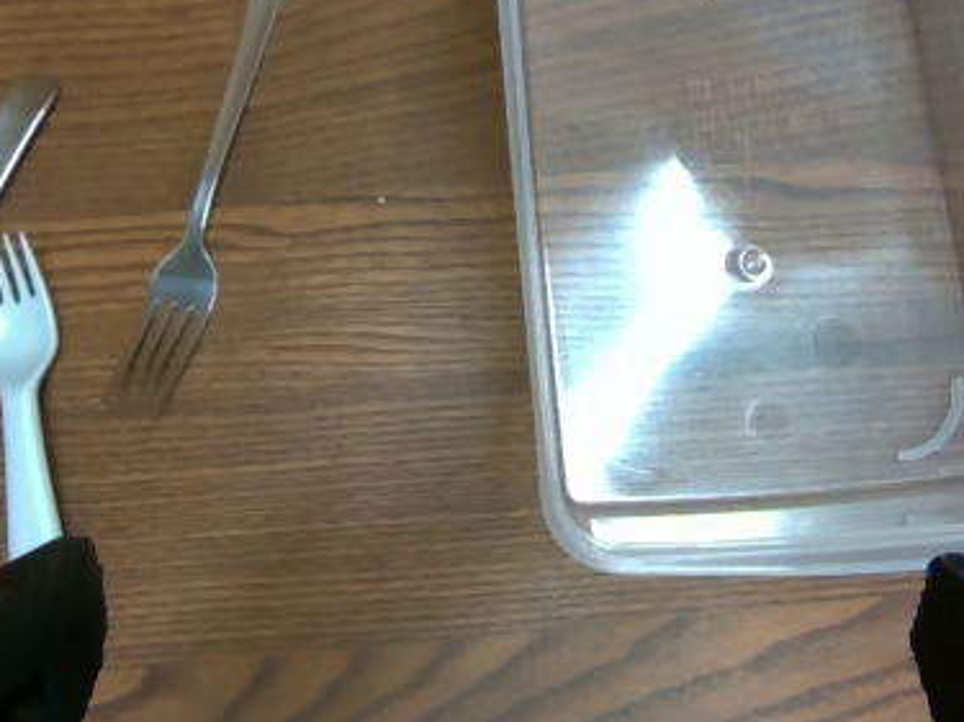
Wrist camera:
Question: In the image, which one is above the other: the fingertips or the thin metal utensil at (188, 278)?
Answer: The thin metal utensil at (188, 278) appears above the fingertips in the image.

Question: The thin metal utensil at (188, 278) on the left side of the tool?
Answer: yes

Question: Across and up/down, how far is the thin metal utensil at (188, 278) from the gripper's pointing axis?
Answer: In the gripper's own frame, pointing the fingers straight at the thin metal utensil at (188, 278) calls for a shift of 0.120 meters left and 0.061 meters down.

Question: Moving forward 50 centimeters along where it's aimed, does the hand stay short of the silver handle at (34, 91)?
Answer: no

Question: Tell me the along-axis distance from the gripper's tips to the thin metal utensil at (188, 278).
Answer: For the fingertips to be even with the thin metal utensil at (188, 278), the arm must advance 0.207 meters.

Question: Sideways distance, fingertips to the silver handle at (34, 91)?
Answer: Compared with the fingertips, the silver handle at (34, 91) sits off to the side by 0.186 meters left.

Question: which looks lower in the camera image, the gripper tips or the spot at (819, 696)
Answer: In the camera image, the spot at (819, 696) appears lower than the gripper tips.

